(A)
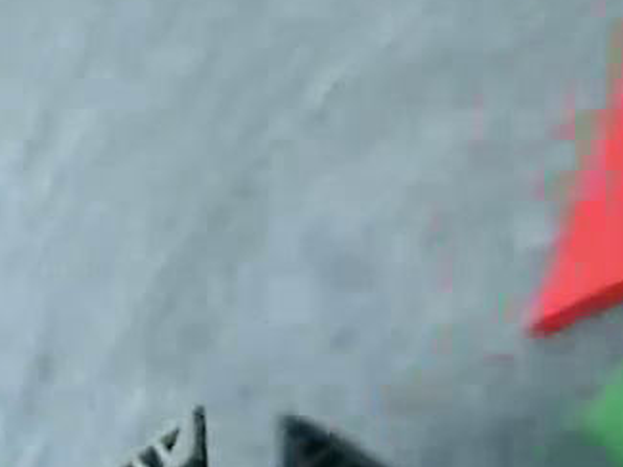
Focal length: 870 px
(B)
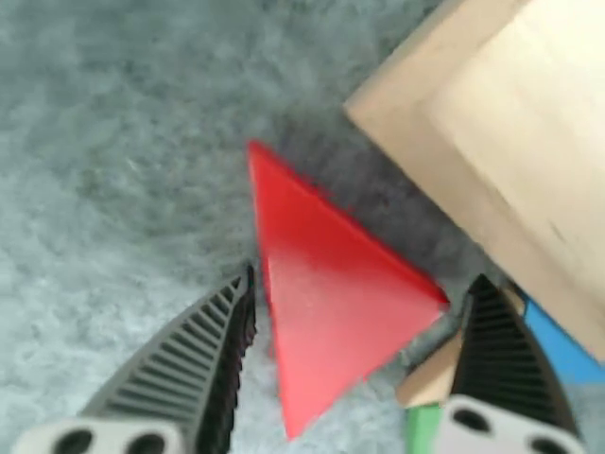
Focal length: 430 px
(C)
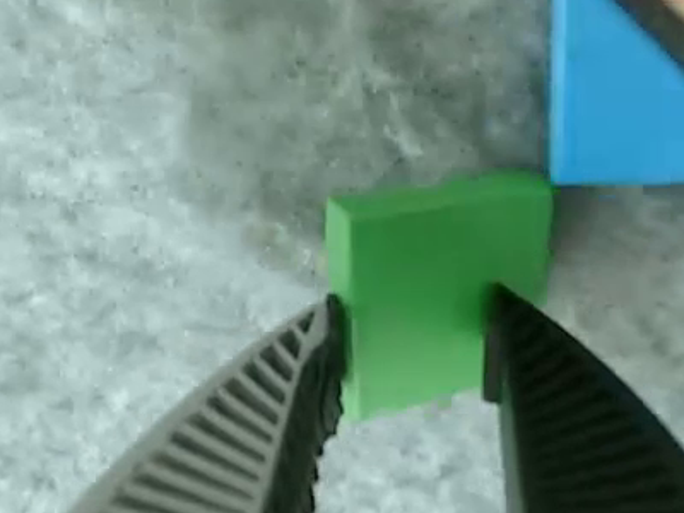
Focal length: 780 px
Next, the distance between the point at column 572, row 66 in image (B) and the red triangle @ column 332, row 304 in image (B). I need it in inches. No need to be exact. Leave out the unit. 3
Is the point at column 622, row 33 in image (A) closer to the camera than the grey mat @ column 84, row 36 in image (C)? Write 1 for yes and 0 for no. 0
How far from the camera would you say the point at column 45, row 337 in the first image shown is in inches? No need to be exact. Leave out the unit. 7
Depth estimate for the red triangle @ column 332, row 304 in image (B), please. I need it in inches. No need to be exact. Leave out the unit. 4
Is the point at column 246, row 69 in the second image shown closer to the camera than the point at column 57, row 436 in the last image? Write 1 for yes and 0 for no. 1
